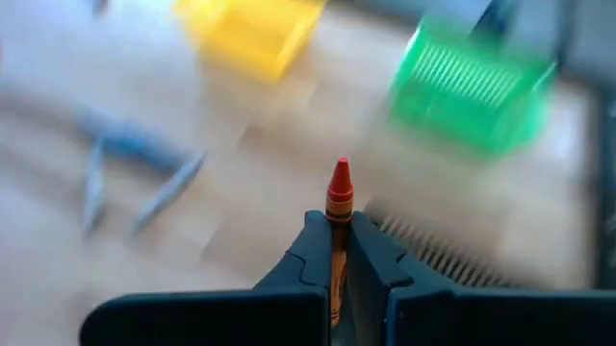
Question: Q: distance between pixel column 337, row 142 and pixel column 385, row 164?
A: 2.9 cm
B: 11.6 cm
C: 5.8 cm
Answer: C: 5.8 cm

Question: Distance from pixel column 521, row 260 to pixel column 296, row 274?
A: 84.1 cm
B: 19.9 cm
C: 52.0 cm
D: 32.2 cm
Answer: D: 32.2 cm

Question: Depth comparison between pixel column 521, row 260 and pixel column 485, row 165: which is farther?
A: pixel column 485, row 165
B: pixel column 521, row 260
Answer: A: pixel column 485, row 165

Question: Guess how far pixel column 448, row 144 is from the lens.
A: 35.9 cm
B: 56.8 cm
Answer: A: 35.9 cm

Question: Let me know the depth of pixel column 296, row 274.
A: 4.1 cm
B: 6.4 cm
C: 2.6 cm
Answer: B: 6.4 cm

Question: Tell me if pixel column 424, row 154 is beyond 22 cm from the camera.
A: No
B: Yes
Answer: B: Yes

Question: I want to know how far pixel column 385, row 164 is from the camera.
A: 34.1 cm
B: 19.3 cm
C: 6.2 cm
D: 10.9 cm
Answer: A: 34.1 cm

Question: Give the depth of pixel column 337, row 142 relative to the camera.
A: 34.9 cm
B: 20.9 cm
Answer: A: 34.9 cm

